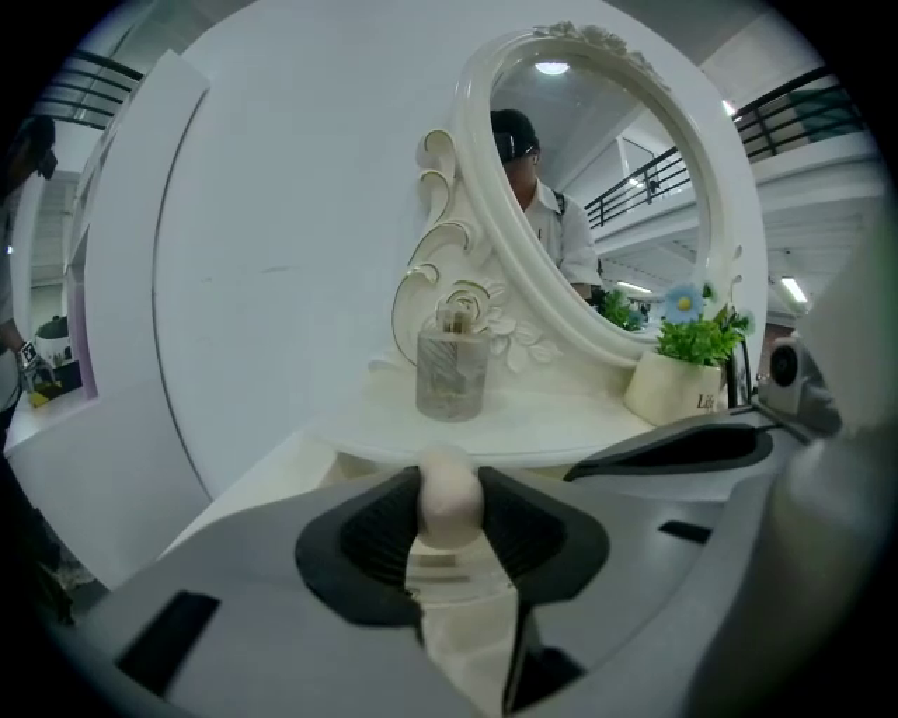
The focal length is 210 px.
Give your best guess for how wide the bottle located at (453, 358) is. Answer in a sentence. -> The breadth of the bottle located at (453, 358) is about 6.1 cm.
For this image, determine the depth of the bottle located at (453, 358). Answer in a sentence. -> From the viewpoint of this photo, the bottle located at (453, 358) is 17.0 cm away.
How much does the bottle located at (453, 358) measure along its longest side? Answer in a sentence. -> Along its longest axis, the bottle located at (453, 358) measures 10.5 cm.
